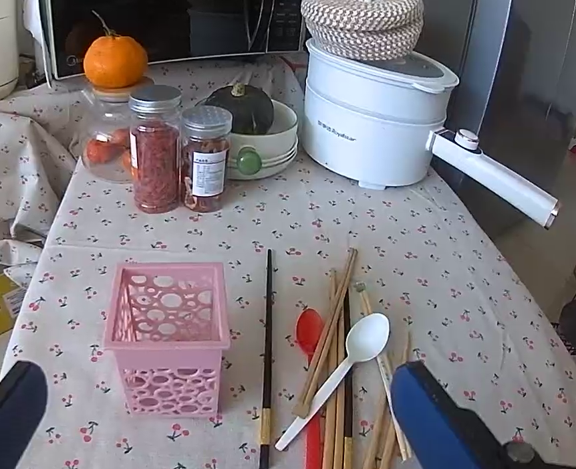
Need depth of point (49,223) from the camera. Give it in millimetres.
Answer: 599
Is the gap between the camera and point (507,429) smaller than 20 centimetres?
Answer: No
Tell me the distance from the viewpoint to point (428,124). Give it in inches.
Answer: 21.3
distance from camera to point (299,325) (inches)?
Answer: 14.8
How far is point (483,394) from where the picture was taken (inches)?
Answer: 13.5
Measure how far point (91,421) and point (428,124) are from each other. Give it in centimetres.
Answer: 53.4
